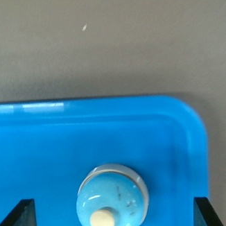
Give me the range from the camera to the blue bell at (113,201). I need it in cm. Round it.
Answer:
about 22 cm
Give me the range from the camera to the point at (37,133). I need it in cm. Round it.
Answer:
about 26 cm
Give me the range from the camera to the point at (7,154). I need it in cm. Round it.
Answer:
about 27 cm
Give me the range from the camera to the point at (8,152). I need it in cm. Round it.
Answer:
about 27 cm
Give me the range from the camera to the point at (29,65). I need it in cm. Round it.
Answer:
about 25 cm
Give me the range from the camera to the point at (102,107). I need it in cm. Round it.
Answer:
about 21 cm
